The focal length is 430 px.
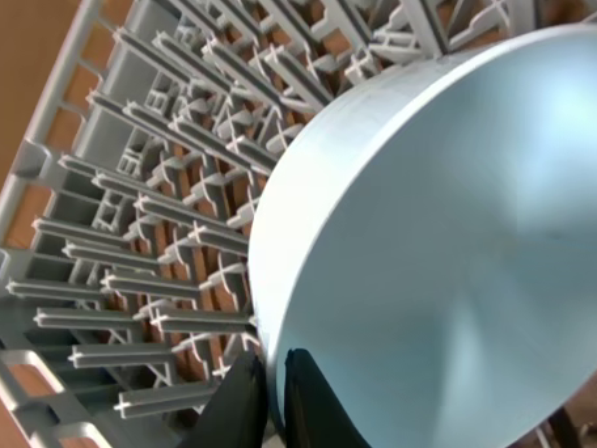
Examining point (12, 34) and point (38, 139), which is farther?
point (12, 34)

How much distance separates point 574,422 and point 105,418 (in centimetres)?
27.4

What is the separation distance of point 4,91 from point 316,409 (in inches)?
21.83

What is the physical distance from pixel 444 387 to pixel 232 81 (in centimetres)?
28.8

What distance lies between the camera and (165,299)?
329mm

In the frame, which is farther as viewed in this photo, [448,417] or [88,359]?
[88,359]

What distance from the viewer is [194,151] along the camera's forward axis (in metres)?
0.35

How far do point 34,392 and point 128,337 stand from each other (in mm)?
76

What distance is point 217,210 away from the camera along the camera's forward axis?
1.075 ft

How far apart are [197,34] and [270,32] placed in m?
0.08

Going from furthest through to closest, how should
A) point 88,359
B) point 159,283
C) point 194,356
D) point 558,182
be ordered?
point 194,356 > point 159,283 > point 88,359 > point 558,182

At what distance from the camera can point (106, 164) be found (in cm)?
38.7

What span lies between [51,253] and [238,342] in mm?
207

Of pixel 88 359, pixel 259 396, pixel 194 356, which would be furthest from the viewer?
pixel 194 356

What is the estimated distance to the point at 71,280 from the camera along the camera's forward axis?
1.216 ft

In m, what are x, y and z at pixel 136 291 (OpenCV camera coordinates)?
(-0.106, 0.044, 0.271)

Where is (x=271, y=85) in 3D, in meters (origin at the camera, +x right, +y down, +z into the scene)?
(-0.020, -0.101, 0.310)

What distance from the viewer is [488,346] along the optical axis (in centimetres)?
15.2

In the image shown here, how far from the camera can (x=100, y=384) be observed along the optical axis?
31.5 centimetres

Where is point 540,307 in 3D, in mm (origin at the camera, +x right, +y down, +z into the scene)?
(83, 29, 153)

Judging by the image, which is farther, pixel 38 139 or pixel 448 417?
pixel 38 139

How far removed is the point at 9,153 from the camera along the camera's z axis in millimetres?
487

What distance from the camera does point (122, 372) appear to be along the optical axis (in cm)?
33.0
